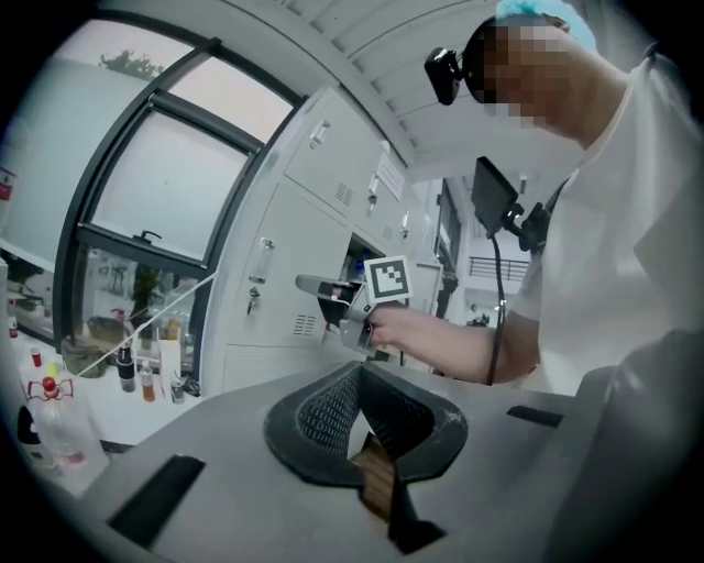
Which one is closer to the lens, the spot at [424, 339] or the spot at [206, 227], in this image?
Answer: That would be the spot at [424, 339].
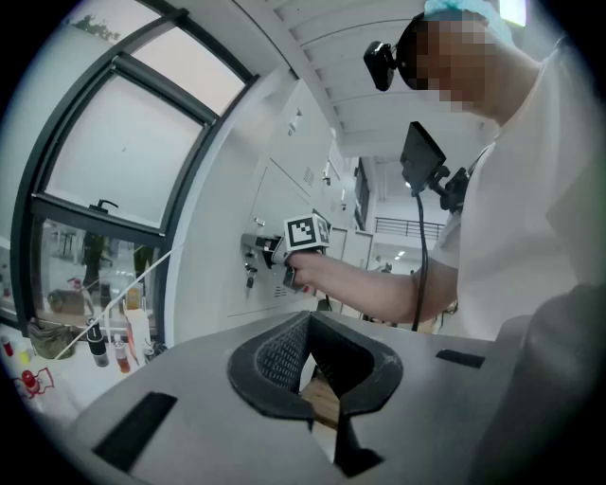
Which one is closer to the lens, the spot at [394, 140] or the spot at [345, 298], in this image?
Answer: That would be the spot at [345, 298].
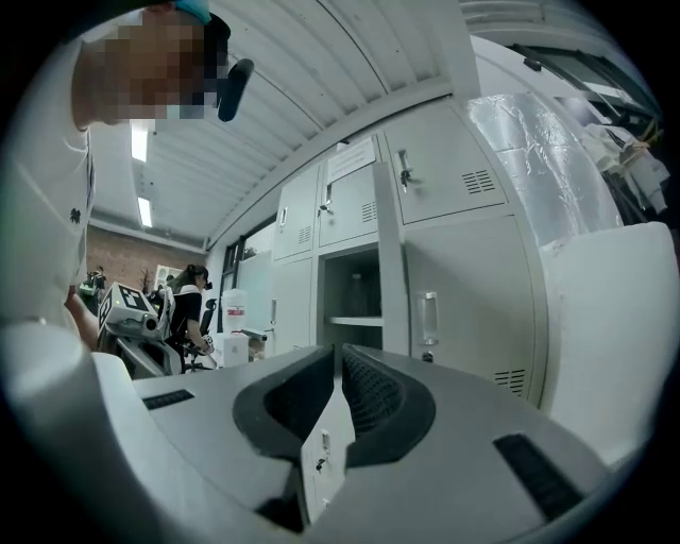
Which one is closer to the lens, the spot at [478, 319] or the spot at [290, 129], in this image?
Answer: That would be the spot at [478, 319].
